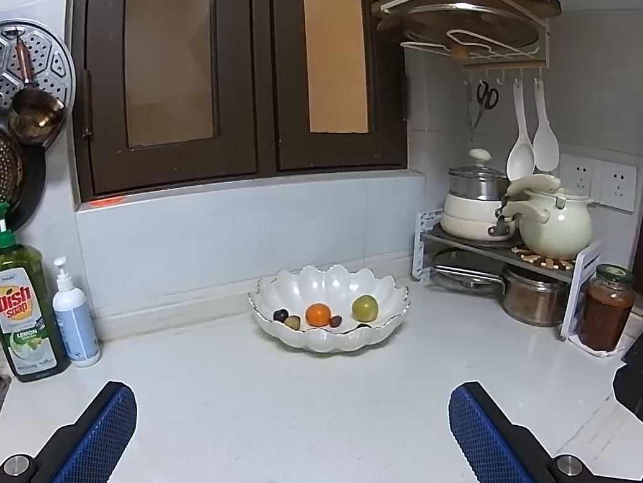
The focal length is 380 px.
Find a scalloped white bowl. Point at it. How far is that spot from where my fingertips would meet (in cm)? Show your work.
Where the fingertips would meet: at (292, 374), depth ~ 13.1 cm
Scalloped white bowl: at (336, 286), depth ~ 78.3 cm
Forward = object depth - fingertip depth = 78.3 - 13.1 = 65.2 cm
Right of the fingertips ~ 8.9 cm
Down from the fingertips ~ -1.1 cm
Distance = sqrt(forward**2 + right**2 + down**2) = sqrt(65.2**2 + 8.9**2 + (-1.1)**2) = 65.8 cm
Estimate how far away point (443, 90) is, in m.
0.82
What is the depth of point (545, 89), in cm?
63.3
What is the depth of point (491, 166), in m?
0.75
